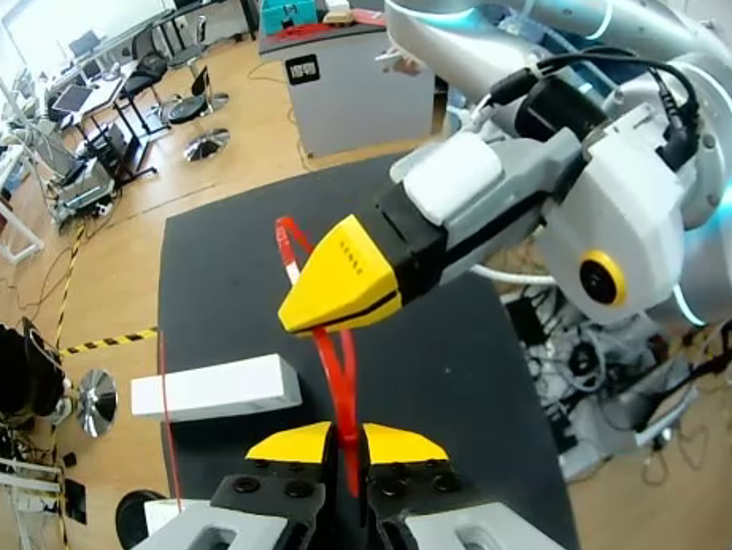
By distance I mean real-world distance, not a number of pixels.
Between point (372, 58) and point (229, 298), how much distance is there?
1.423m

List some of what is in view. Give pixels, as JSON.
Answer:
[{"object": "red tape strand", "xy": [343, 398]}]

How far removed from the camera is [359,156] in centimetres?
192.4

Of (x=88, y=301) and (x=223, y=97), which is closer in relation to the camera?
(x=88, y=301)

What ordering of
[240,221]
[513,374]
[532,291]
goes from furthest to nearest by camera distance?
[532,291] → [240,221] → [513,374]

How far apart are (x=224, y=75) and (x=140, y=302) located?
2591 millimetres

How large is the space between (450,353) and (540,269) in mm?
1211

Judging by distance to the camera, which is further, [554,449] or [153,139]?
[153,139]

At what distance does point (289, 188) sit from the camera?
782 millimetres

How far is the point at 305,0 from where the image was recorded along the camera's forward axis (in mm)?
1455

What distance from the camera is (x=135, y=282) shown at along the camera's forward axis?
1.631m

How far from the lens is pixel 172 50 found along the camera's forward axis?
317.8cm

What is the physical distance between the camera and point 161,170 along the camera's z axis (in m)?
2.125

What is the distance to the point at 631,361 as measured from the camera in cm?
99.9

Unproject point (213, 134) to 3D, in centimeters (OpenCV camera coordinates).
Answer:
(-114.4, -107.5, 220.6)

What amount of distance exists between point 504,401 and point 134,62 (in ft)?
9.827

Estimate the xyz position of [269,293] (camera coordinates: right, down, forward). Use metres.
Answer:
(-0.190, 0.036, 0.643)

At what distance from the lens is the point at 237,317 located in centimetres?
62.0
